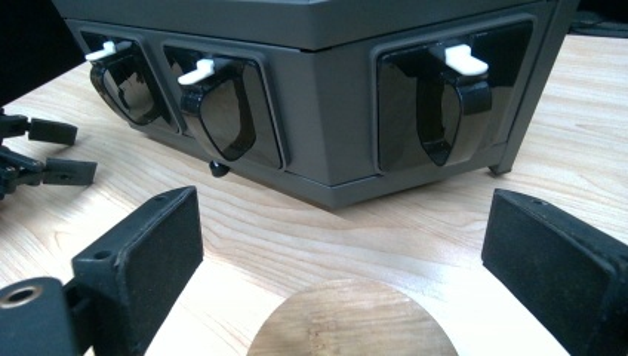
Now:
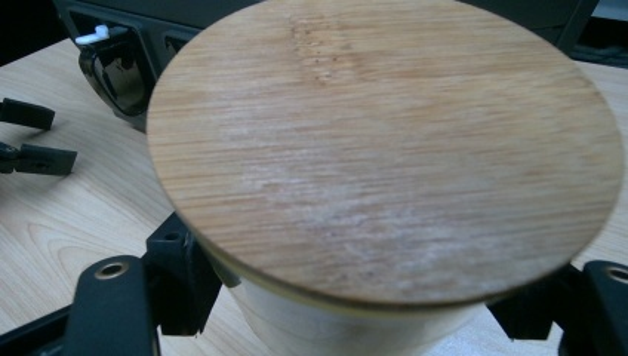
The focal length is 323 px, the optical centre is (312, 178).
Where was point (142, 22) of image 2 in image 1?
[143, 35]
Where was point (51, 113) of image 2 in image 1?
[74, 129]
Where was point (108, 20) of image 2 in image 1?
[114, 35]
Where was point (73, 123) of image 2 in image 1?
[94, 137]
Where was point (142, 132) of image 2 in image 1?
[156, 141]
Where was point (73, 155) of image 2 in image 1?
[93, 165]
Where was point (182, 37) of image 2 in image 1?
[179, 45]
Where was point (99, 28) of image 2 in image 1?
[107, 44]
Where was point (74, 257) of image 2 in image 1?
hidden
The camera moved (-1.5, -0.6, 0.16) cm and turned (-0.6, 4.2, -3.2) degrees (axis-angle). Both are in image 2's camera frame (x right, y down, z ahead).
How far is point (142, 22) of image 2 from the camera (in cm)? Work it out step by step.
In image 1: (143, 35)
Lens distortion: small
Corrected for the turn = (143, 35) rotated by (0.6, -4.2, 3.2) degrees = (120, 14)
Disparity in x = 120 - 142 = -22 px
Pixels from centre = 120 - 312 = -192 px
Depth = (focal length × move right - pixels from centre × move ahead) / disparity = (323 × (-1.5) - (-192) × 0.16) / (-22) = (-484.5 - (-30.72)) / (-22) = -453.78 / (-22) = 20.6 cm
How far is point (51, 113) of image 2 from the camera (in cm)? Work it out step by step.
In image 1: (74, 129)
Lens distortion: small
Corrected for the turn = (74, 129) rotated by (0.6, -4.2, 3.2) degrees = (38, 108)
Disparity in x = 38 - 51 = -13 px
Pixels from centre = 38 - 312 = -274 px
Depth = (focal length × move right - pixels from centre × move ahead) / disparity = (323 × (-1.5) - (-274) × 0.16) / (-13) = (-484.5 - (-43.84)) / (-13) = -440.66 / (-13) = 33.9 cm
